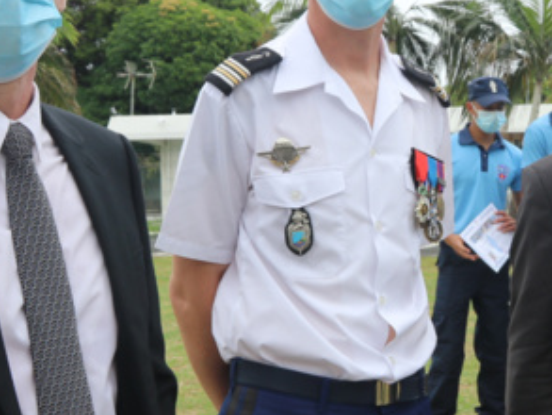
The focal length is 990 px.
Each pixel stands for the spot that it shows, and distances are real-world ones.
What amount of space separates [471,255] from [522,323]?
3332mm

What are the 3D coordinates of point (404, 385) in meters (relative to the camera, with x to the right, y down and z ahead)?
(0.32, 0.45, 2.50)

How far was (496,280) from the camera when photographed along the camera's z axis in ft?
20.1

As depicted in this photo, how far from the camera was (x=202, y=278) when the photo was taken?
2688 millimetres

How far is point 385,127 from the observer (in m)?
2.67

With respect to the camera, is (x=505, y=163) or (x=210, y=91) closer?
(x=210, y=91)

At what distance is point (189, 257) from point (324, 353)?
18.7 inches

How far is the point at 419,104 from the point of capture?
2809mm

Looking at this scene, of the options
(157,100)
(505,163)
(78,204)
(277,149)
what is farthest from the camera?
(157,100)

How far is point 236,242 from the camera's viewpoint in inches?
104

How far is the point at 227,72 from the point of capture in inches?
103

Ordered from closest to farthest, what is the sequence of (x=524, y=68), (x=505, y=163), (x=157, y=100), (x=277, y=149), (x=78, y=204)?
1. (x=78, y=204)
2. (x=277, y=149)
3. (x=505, y=163)
4. (x=524, y=68)
5. (x=157, y=100)

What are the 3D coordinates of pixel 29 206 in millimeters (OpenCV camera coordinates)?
(-466, -3, 2033)

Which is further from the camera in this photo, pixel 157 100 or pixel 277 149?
pixel 157 100

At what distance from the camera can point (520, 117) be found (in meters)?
25.5

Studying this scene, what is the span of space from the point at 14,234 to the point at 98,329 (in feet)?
0.88

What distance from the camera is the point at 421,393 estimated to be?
101 inches

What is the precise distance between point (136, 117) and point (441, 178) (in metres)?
29.5

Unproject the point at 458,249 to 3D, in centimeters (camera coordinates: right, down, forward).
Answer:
(109, 26, 585)

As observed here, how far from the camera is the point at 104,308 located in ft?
7.03

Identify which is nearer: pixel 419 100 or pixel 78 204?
pixel 78 204

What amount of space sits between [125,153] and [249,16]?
50.0 m

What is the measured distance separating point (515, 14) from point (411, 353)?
1854 cm
